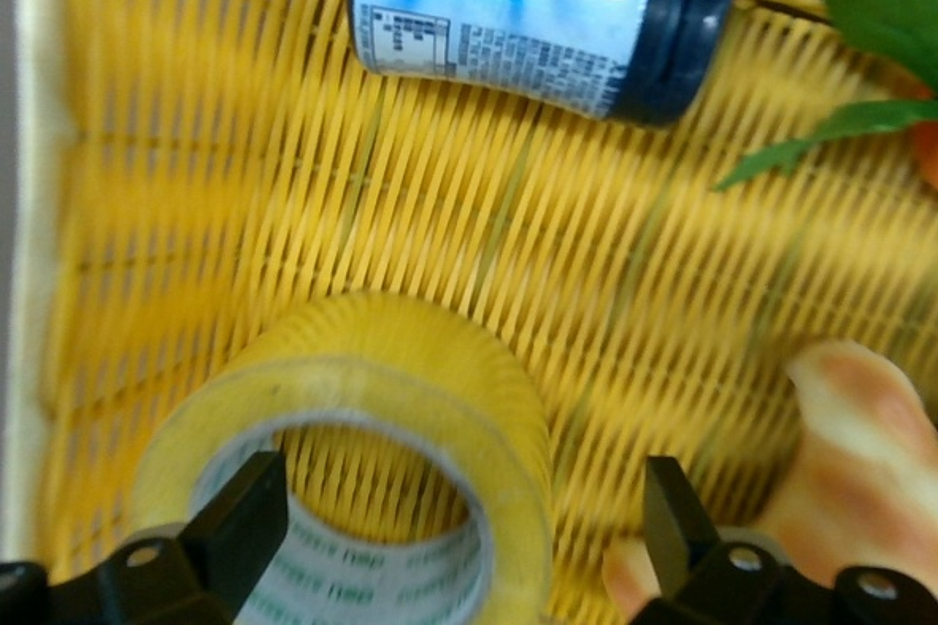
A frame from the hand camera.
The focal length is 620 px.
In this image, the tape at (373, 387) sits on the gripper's left.
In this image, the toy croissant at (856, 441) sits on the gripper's right.
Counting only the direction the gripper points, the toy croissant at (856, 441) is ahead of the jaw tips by 0.8 centimetres.
